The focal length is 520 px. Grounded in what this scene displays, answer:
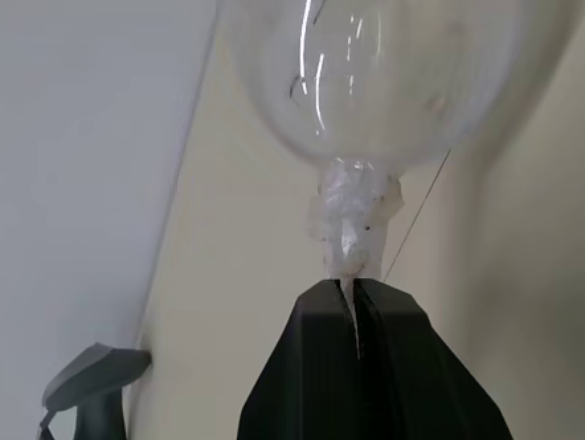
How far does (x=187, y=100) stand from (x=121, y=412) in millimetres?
347

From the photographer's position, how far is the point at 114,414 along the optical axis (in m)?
0.557

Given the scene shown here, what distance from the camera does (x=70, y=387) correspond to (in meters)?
0.487

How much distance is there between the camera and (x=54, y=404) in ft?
1.599

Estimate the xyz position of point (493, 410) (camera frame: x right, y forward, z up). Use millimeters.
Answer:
(25, 65, -24)

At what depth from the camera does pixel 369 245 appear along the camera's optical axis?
10.4cm

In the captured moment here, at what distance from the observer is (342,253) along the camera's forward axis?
9.9cm

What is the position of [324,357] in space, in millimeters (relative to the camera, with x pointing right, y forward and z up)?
(4, 68, -18)

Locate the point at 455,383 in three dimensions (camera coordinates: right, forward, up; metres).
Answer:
(0.021, 0.066, -0.021)

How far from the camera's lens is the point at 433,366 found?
0.067 meters

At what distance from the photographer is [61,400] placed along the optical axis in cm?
48.7

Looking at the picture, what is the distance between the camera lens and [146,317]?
60.7cm

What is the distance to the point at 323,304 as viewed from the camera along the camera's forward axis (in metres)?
0.079
